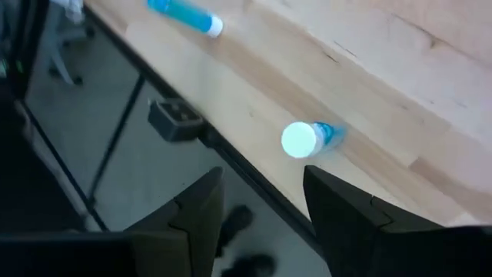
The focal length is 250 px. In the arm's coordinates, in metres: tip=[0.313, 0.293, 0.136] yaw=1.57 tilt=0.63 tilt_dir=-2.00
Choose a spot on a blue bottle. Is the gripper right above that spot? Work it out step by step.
Blue bottle: at (305, 138)
Where the gripper would land: (309, 158)
Gap right in the picture ~ -0.002 m
Gap up in the picture ~ 0.012 m
Picture right, in the arm's axes = (cos(yaw), sin(yaw)) = (cos(1.57), sin(1.57)) = (0.001, 1.000)
Picture up, in the arm's axes = (-sin(yaw), cos(yaw)) = (-1.000, 0.001)
Move = gap right * picture right + gap up * picture up = -0.002 * (0.001, 1.000) + 0.012 * (-1.000, 0.001) = (-0.012, -0.002) m
Goal = tip + move = (0.313, 0.293) + (-0.012, -0.002) = (0.301, 0.291) m
Length of the move = sqrt((-0.012)**2 + (-0.002)**2) = 0.012 m
Lined up (within 0.02 m)? 0.012 < 0.02, so yes
